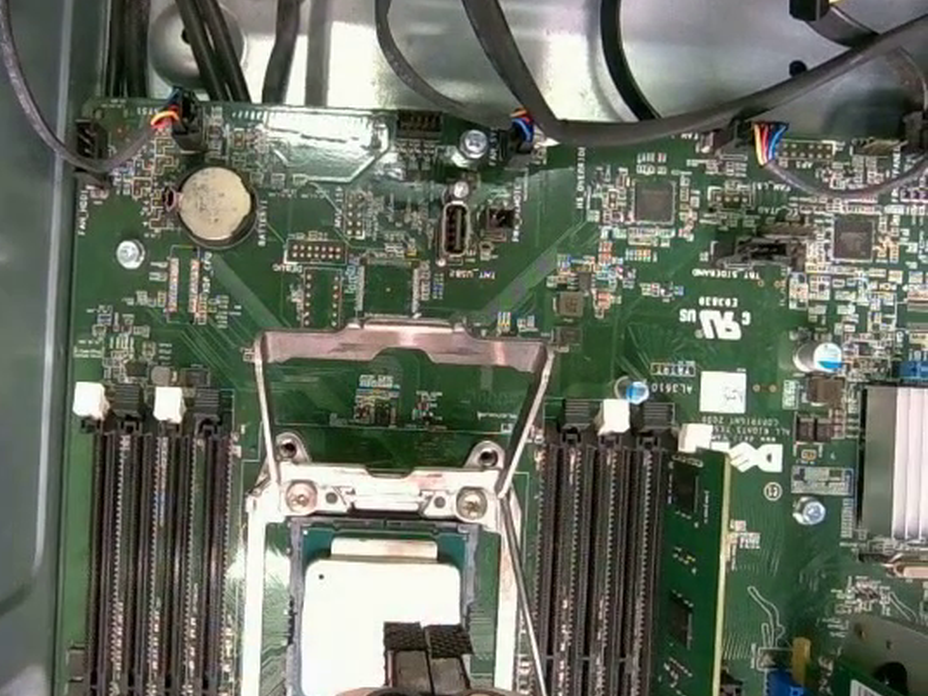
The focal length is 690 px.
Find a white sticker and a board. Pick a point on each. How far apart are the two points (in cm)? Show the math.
White sticker: at (722, 387), depth ≈ 19.4 cm
Board: at (594, 254), depth ≈ 19.4 cm
Gap across the image ≈ 5.3 cm
Depth gap = 19.4 - 19.4 = 0.0 cm
Distance = sqrt(gap across the image^2 + depth gap^2) = sqrt(5.3^2 + 0.0^2) = 5.3 cm
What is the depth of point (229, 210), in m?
0.19
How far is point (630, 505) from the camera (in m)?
0.19
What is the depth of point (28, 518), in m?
0.18
